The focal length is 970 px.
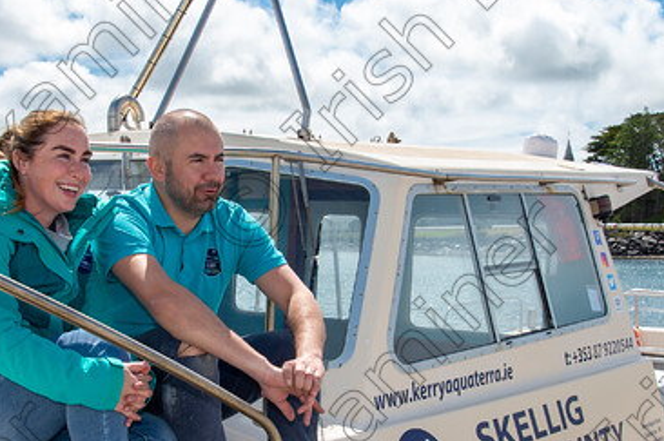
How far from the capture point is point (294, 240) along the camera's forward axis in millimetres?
3696

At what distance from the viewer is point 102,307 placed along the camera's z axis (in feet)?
9.78

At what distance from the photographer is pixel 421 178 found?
12.1 feet

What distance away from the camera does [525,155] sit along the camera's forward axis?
16.5 feet

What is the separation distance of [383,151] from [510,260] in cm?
70

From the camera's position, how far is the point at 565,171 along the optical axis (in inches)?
174

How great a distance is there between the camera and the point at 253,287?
4.06 m

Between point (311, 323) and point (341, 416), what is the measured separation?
0.47 m

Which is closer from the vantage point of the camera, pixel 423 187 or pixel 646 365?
pixel 423 187

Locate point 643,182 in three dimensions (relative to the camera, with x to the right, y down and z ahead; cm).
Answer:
(151, -18, 481)

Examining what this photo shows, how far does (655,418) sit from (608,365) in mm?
532

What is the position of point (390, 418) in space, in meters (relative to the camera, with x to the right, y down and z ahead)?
(0.21, 0.70, 3.37)

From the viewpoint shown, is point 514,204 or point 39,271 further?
point 514,204

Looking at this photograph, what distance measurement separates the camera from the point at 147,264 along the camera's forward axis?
281 centimetres

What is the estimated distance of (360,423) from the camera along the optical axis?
3.30 m

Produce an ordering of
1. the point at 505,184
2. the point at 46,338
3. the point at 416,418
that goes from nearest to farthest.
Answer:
the point at 46,338 → the point at 416,418 → the point at 505,184

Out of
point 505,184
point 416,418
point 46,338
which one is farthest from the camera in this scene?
point 505,184

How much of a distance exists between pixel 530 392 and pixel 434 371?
0.59 metres

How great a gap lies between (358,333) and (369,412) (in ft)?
0.97

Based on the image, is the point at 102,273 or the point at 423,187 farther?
the point at 423,187

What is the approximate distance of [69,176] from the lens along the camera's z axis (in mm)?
2944

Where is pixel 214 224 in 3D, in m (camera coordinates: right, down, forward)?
(-0.38, 0.01, 3.14)

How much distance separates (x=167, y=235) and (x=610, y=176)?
2.39m
